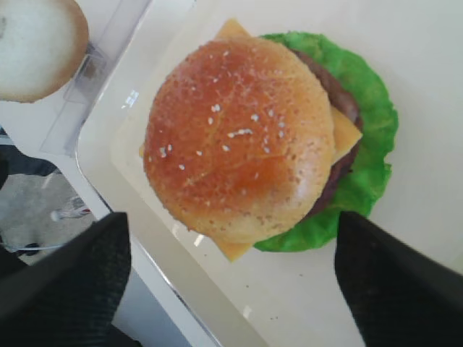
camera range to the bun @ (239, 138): 12 cm
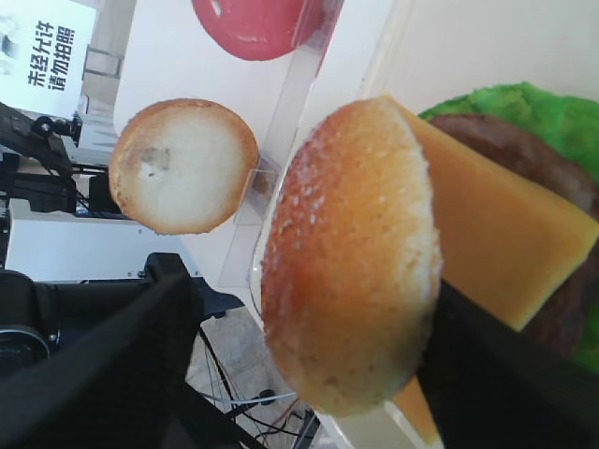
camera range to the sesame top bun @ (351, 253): 10 cm
